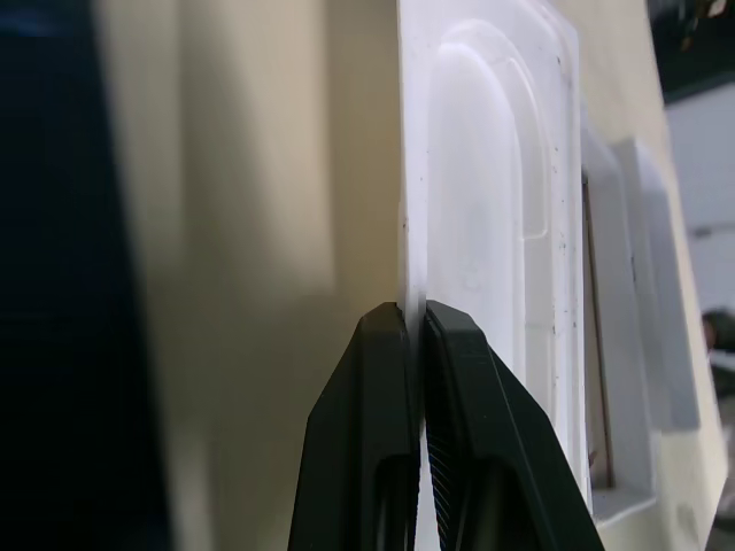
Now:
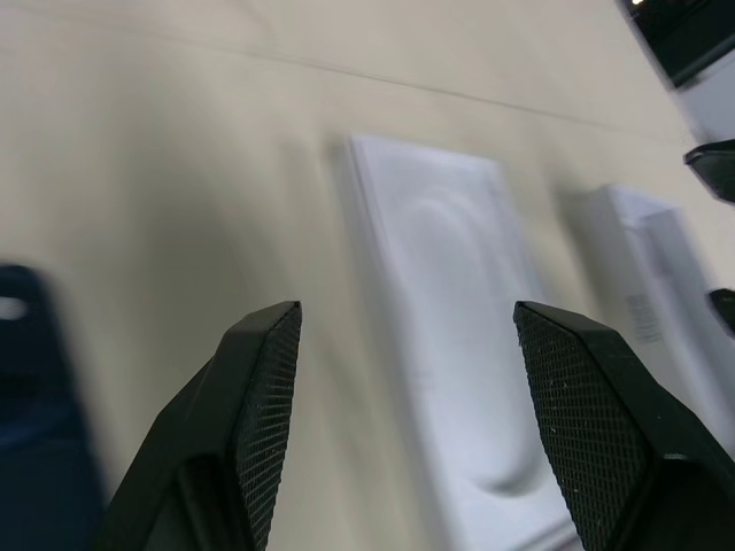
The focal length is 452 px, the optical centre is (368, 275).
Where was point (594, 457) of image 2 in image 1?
on the gripper
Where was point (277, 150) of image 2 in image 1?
out of view
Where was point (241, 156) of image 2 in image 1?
out of view
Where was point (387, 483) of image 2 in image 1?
hidden
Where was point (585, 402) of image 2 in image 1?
on the gripper
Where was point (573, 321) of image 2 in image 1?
on the gripper
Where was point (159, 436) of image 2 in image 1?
on the gripper
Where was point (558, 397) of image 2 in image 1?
on the gripper
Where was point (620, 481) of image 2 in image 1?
on the gripper
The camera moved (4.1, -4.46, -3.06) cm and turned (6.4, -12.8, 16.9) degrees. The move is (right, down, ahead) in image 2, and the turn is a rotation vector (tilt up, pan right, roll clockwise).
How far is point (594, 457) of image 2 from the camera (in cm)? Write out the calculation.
Match in image 1: it moves with the camera, so can't triangulate
Depth by eye: about 6.8 cm
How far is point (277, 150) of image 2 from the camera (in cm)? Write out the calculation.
Match in image 1: out of view, so can't triangulate
Depth by eye: about 21.9 cm
